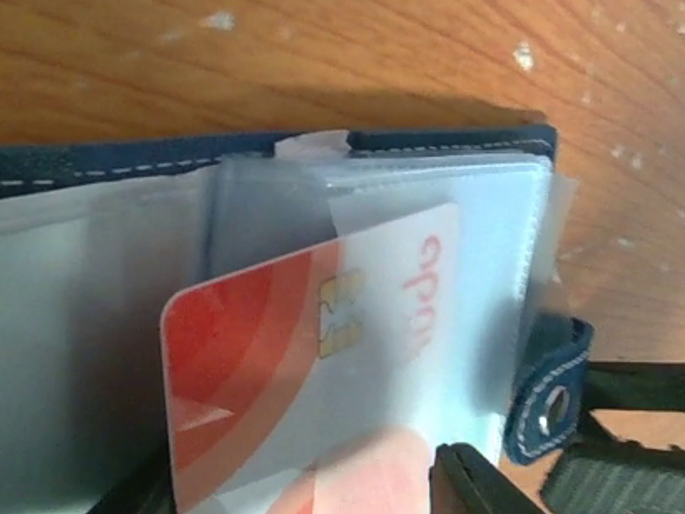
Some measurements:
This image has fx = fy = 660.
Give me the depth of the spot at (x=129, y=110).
roughly 0.075 m
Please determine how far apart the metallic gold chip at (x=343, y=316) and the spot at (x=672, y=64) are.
roughly 0.127 m
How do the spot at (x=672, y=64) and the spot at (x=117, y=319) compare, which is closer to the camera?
the spot at (x=117, y=319)
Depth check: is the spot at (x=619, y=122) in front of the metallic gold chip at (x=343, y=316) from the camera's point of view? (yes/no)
no
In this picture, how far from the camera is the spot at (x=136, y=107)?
roughly 0.076 m
